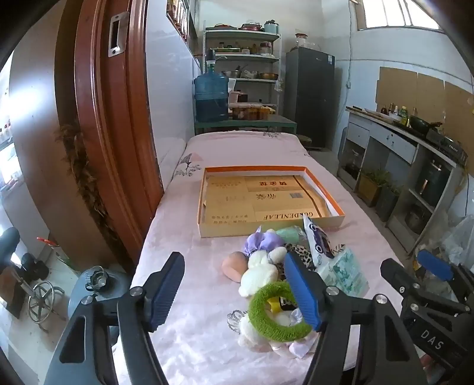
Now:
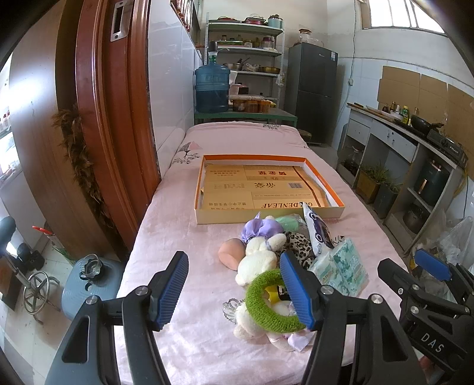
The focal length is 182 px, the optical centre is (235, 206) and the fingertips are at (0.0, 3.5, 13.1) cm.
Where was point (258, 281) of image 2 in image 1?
[260, 294]
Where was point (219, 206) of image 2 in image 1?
[221, 219]
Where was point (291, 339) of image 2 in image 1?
[292, 347]
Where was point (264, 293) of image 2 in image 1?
[266, 305]
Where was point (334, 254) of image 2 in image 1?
[334, 265]
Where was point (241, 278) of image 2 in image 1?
[244, 290]
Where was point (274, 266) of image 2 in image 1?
[275, 279]
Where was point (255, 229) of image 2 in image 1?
[256, 243]
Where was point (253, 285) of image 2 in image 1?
[256, 297]
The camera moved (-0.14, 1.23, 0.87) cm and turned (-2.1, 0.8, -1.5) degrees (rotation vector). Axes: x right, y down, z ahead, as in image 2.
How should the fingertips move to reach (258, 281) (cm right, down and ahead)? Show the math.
Match in image 1: (260, 294)
Lens distortion: small
Without the rotation = (260, 294) rotated by (2.1, -0.8, 1.5) degrees = (255, 286)
Disparity in y = 286 - 281 = 5 px, too small to triangulate
Estimated depth ≈ 17.0 cm
Right of the camera ≈ 2.3 cm
Down from the camera ≈ 7.4 cm
From the fingertips = (right, down, depth) - fingertips = (2.3, 7.4, 17.0) - (0.0, 3.5, 13.1) = (2.3, 3.9, 3.9) cm
Between the fingers? no
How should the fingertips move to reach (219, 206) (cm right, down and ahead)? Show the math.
Match in image 1: (221, 219)
Lens distortion: small
Without the rotation = (221, 219) rotated by (2.1, -0.8, 1.5) degrees = (218, 212)
Disparity in y = 212 - 206 = 6 px, too small to triangulate
Estimated depth ≈ 35.6 cm
Right of the camera = (x - centre x) × depth / focal length = (219 - 235) × 35.6 / 182 = -3.1 cm
Down from the camera = (y - centre y) × depth / focal length = (206 - 206) × 35.6 / 182 = 0.0 cm
From the fingertips = (right, down, depth) - fingertips = (-3.1, 0.0, 35.6) - (0.0, 3.5, 13.1) = (-3.1, -3.5, 22.5) cm
Between the fingers? no
